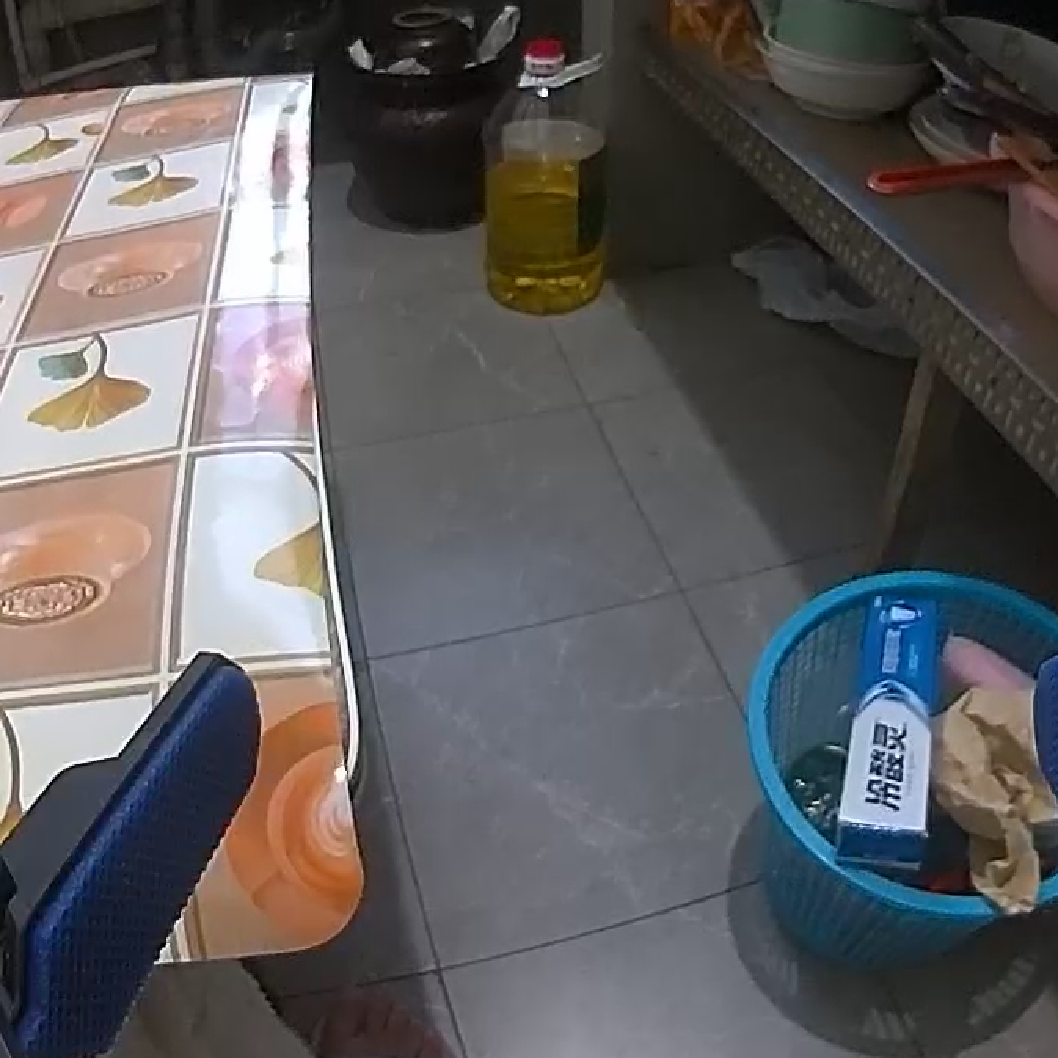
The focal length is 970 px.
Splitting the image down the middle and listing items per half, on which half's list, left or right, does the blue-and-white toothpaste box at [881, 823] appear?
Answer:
right
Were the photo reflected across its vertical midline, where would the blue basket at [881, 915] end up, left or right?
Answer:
left
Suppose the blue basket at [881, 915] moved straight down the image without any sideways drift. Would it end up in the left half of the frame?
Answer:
no
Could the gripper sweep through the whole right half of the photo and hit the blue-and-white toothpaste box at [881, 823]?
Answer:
yes
